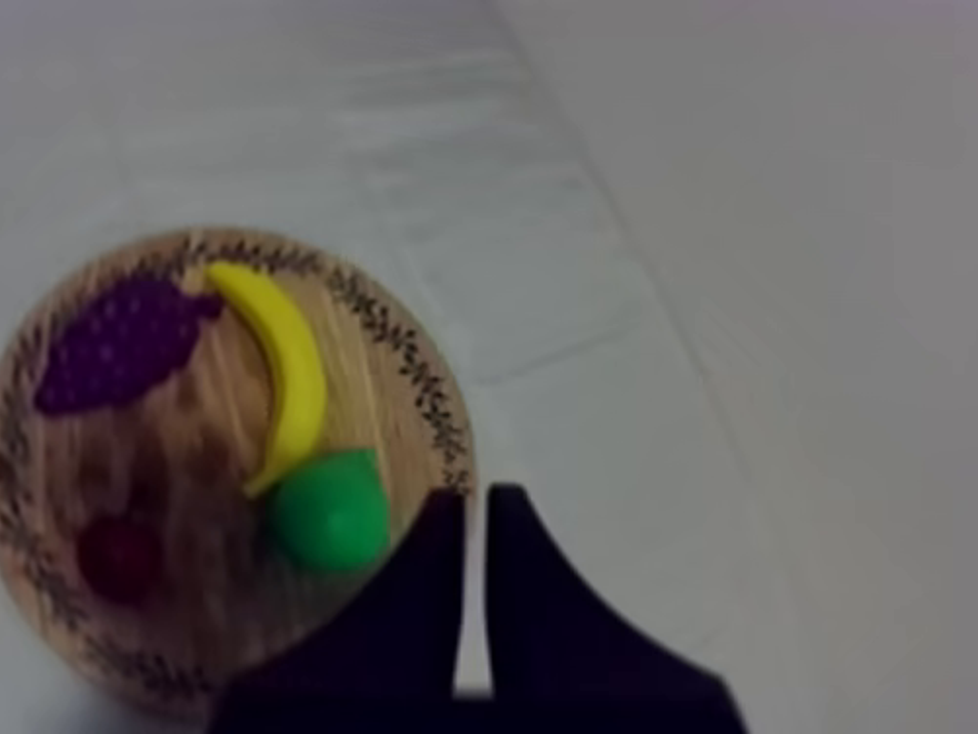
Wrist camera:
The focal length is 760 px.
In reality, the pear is 6.3 cm wide.
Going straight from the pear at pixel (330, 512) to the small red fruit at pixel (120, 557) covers 11.6 cm.
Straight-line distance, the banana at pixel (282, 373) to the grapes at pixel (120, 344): 9.7 cm.
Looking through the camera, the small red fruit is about 34.4 cm away.
